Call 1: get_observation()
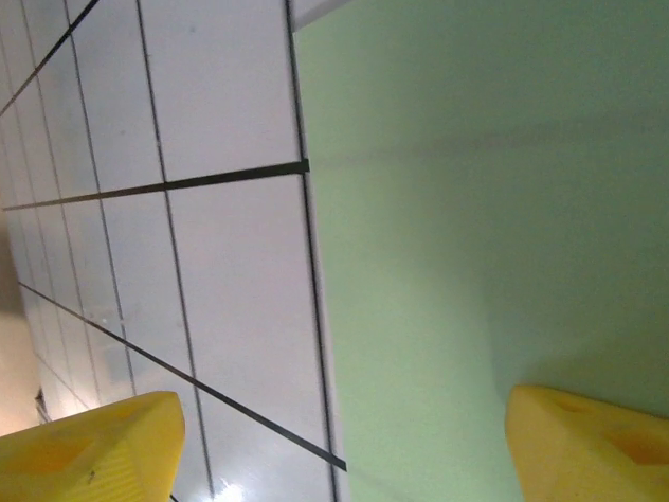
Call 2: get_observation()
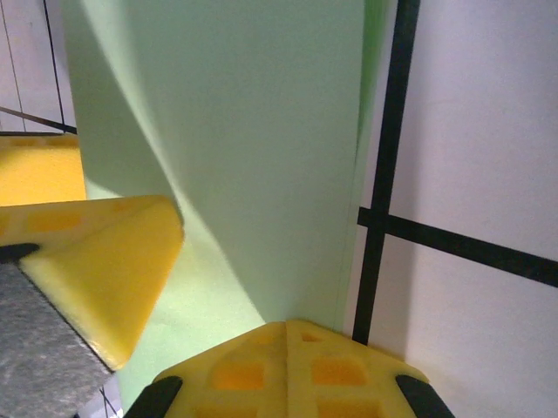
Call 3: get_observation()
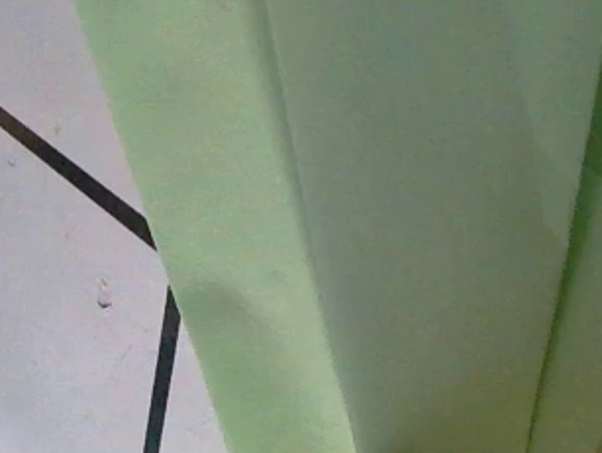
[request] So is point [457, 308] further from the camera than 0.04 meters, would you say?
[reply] yes
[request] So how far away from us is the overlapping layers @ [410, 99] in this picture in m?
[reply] 0.079
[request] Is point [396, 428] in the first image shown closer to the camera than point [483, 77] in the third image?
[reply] no
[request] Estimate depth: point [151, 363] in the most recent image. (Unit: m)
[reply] 0.129
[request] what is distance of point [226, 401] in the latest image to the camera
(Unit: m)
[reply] 0.115
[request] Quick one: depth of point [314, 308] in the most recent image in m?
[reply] 0.097
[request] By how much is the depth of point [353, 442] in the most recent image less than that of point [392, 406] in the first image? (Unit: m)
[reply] 0.023
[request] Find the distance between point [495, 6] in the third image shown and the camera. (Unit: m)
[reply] 0.071
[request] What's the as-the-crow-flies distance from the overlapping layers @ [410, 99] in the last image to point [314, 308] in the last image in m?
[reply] 0.031
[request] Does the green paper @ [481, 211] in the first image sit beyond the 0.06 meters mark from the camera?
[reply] yes
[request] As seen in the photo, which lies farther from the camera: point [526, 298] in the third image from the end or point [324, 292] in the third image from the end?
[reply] point [324, 292] in the third image from the end
